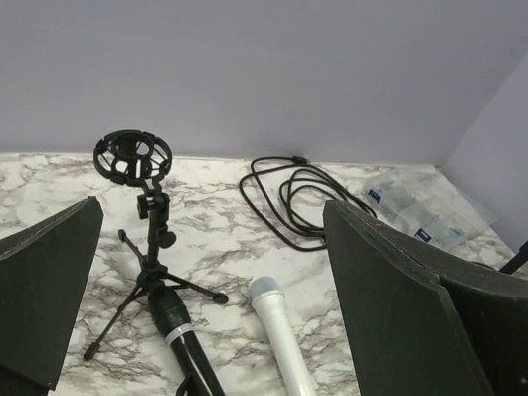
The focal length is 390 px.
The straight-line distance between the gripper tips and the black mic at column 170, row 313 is 389 millimeters.
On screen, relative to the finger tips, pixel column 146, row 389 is lower.
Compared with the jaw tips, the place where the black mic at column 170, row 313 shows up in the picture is lower.
